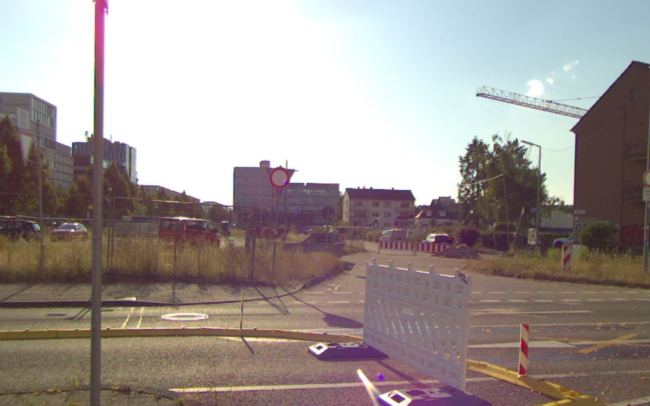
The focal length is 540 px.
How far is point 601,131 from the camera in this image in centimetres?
4013

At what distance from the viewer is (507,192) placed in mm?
60015

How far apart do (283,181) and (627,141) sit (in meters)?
31.0

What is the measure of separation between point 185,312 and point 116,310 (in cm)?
119

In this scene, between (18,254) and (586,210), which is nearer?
(18,254)

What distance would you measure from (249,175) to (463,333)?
8.54 m

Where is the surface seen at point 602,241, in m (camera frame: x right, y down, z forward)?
(17.70, 2.38, 34.66)

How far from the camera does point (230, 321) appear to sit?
7974 mm

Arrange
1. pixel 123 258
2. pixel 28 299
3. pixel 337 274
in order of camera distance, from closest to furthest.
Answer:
1. pixel 28 299
2. pixel 123 258
3. pixel 337 274

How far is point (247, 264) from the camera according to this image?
13801 millimetres

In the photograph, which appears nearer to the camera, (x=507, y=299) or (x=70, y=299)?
(x=70, y=299)

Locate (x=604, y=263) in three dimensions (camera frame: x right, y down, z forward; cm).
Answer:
(1020, 216, 1985)

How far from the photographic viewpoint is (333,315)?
29.6 ft

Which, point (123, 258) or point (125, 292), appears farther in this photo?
point (123, 258)

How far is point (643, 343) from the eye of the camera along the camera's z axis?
293 inches

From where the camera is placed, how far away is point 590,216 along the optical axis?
40.6m

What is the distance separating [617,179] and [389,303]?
3858cm

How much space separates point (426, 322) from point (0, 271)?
1088 centimetres

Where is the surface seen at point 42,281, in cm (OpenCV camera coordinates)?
(-619, 166, 1148)

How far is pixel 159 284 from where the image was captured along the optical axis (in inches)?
467

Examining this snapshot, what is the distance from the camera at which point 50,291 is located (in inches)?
401

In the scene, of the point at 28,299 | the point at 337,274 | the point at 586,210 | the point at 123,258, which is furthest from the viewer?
the point at 586,210

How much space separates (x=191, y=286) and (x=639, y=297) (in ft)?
34.6
